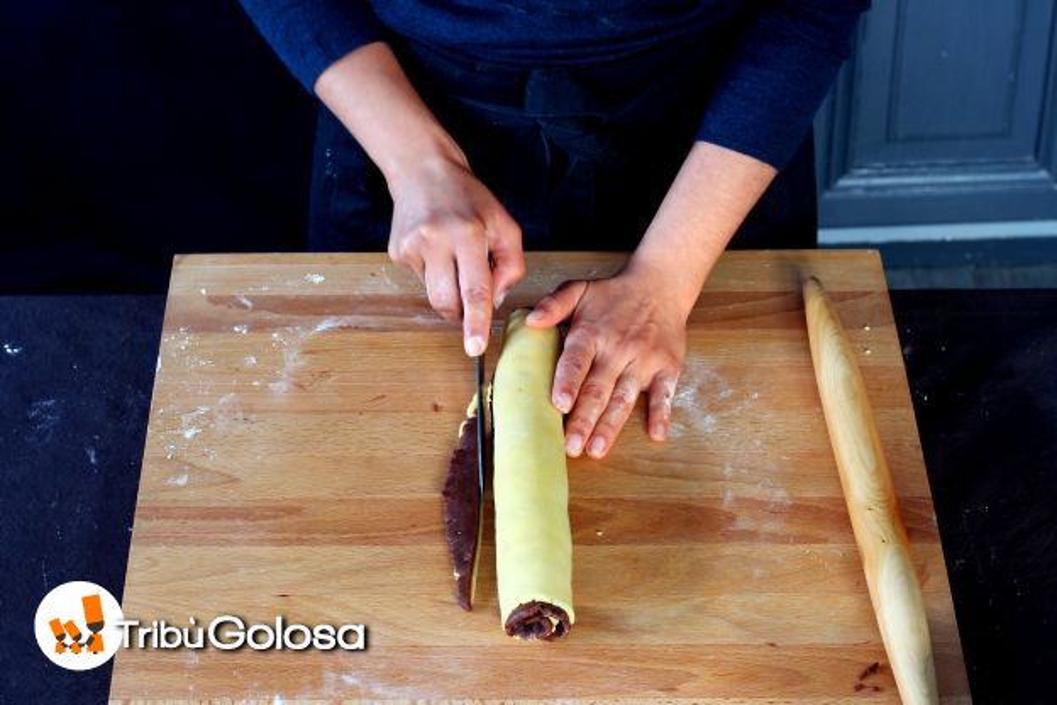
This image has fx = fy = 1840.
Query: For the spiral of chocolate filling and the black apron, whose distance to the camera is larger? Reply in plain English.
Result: The farther one is the black apron.
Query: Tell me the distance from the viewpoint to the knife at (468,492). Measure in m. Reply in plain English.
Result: Depth: 1.39 meters.
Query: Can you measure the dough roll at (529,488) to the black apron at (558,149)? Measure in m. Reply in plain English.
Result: Best guess: 0.38 meters.
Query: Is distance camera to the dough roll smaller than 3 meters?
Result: Yes
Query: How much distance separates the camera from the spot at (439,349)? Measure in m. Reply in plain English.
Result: The camera is 1.49 meters from the spot at (439,349).
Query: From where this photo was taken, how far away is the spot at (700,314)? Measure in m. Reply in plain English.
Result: Roughly 1.53 meters from the viewpoint.
